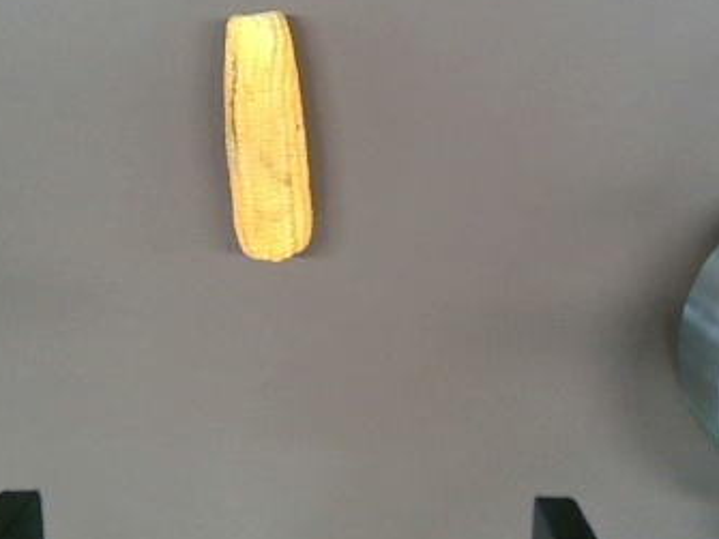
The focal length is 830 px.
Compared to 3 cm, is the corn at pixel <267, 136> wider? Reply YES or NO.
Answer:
YES
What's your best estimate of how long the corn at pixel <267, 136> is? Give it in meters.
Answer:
0.149
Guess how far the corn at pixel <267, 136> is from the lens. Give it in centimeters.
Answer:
49.4
